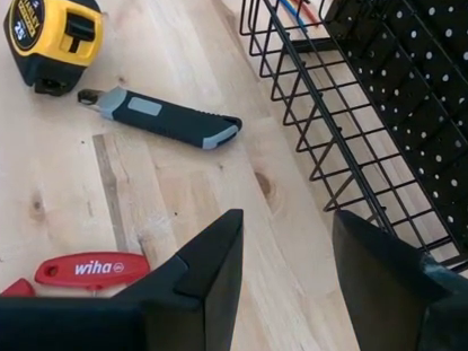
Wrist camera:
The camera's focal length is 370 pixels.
Operator: What is the depth value of the black-handled knife near (x=202, y=129)?
Robot: 32.9 centimetres
Operator: What is the depth value of the tape measure near (x=54, y=19)?
Robot: 28.5 centimetres
Operator: Determine the length of the black-handled knife near (x=202, y=129).
Robot: 14.9 centimetres
Operator: Width of the black-handled knife near (x=202, y=129) please.
Robot: 3.0 centimetres
Operator: How long would a straight line from the black-handled knife near (x=202, y=129) to the tape measure near (x=54, y=19) be?
Robot: 14.5 centimetres
